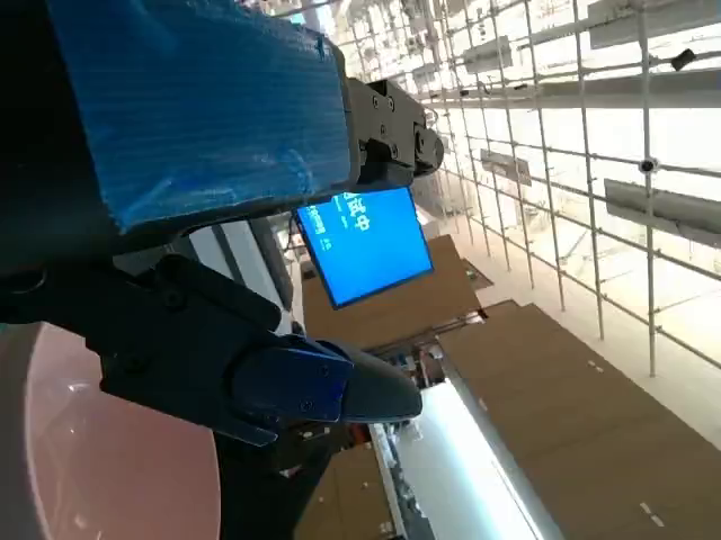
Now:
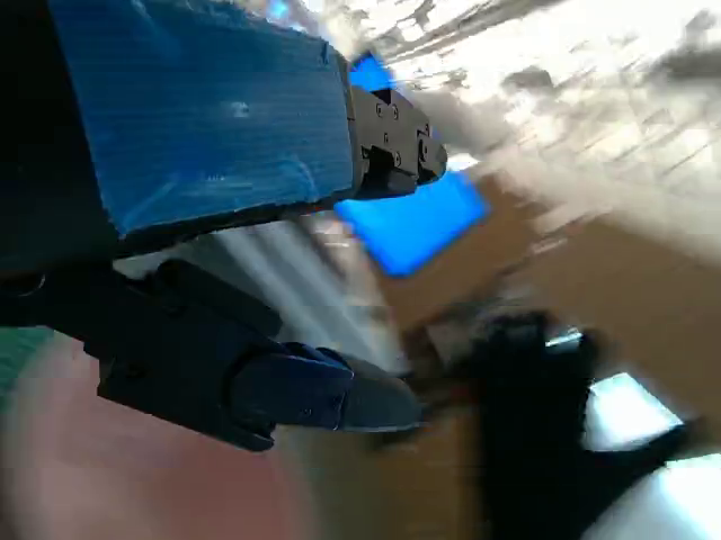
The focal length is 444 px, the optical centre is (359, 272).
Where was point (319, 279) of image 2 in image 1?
[266, 286]
